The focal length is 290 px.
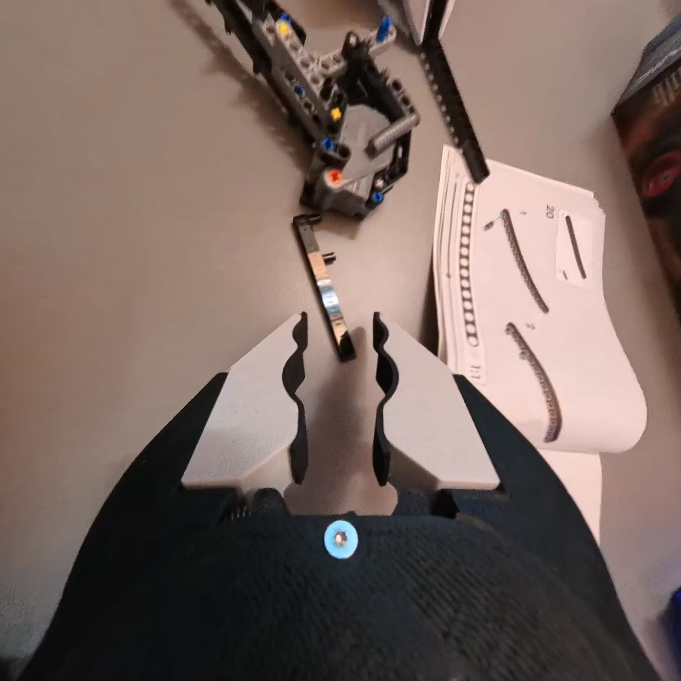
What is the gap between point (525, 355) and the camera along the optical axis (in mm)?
165

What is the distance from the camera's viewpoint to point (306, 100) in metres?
0.152

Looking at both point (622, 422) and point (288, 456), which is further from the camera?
point (622, 422)

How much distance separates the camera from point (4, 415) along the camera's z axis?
12.8cm

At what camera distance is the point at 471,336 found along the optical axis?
161 mm

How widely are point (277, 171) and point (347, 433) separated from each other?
0.157 meters

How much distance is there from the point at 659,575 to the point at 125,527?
0.314 m

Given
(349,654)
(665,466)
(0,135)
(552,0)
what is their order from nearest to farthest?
(349,654) → (0,135) → (665,466) → (552,0)

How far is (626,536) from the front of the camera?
0.190 m

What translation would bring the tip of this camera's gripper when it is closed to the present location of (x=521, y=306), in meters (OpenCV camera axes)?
(0.115, -0.007, 0.029)

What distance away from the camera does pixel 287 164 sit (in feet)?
0.559

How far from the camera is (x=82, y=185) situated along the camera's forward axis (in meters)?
0.146

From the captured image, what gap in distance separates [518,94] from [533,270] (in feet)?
0.448

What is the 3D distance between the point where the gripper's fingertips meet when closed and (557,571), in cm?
12.3

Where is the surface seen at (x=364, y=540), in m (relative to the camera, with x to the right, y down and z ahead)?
(0.004, 0.035, 0.050)

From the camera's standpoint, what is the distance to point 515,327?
17.3 cm

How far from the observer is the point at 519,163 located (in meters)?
0.206

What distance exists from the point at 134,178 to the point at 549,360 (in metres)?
0.252

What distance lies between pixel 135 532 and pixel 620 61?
426 millimetres

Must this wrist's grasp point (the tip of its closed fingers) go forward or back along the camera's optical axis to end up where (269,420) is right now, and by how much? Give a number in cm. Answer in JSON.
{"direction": "back", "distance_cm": 7.7}

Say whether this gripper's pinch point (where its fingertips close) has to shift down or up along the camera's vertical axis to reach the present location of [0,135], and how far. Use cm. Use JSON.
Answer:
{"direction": "up", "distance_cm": 8.7}

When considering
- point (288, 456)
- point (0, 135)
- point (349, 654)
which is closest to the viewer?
point (349, 654)

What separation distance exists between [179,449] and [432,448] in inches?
2.41

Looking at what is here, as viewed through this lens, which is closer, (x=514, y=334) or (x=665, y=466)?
(x=514, y=334)

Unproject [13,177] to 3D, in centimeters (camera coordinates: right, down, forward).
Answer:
(-16.0, -8.0, 14.0)

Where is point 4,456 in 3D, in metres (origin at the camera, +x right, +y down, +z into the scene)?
(-0.149, 0.051, 0.126)

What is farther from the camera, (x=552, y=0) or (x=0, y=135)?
(x=552, y=0)
